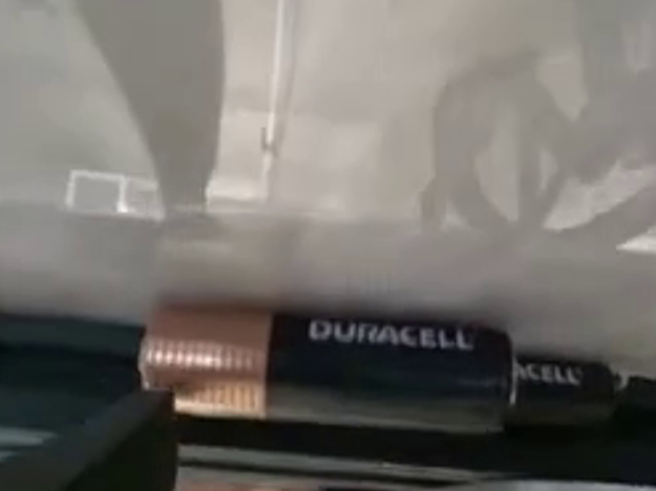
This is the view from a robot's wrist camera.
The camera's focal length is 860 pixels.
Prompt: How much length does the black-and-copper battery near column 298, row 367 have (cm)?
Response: 5.1 centimetres

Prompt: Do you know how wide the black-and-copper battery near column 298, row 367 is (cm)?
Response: 1.4 centimetres

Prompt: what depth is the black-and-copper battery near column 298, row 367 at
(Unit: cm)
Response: 11.7 centimetres

